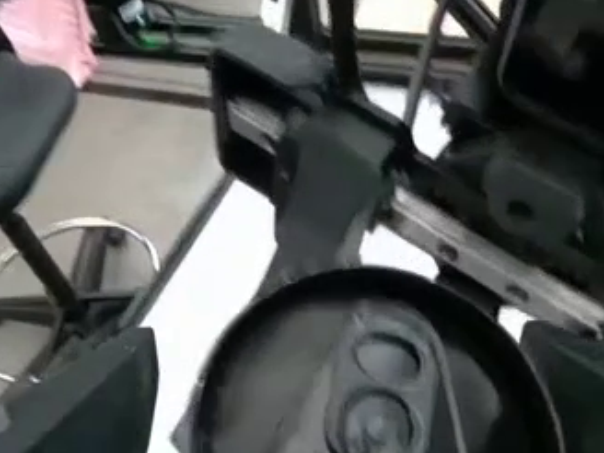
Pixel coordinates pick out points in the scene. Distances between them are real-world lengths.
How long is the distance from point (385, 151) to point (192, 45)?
598 millimetres

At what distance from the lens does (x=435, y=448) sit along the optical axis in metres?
0.085

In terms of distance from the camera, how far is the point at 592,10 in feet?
0.370

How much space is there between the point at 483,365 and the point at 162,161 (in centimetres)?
187.1

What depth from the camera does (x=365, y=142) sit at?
14.6 cm

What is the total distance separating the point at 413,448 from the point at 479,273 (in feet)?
0.256

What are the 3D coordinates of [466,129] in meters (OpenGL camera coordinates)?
(0.041, 0.024, -0.153)

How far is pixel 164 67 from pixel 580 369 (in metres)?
2.362

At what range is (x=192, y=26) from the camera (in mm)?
708

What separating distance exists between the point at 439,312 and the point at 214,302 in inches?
14.59

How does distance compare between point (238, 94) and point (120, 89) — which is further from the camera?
point (120, 89)

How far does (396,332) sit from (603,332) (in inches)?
3.01

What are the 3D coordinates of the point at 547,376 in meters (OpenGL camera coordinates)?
(0.039, -0.024, -0.096)

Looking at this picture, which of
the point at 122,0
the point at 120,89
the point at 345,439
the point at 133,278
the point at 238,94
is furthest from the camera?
the point at 120,89

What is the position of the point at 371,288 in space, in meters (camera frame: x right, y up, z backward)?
(0.012, -0.010, -0.101)

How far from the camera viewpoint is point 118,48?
0.713 metres

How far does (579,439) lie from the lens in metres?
0.088

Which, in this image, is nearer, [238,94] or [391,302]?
[391,302]

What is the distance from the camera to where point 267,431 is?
88 millimetres

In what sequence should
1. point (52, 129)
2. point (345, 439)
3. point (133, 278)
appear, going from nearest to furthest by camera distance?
point (345, 439)
point (52, 129)
point (133, 278)

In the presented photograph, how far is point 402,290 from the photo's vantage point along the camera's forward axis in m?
0.100

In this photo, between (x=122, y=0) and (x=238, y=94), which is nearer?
(x=238, y=94)

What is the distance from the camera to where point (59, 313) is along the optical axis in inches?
53.55
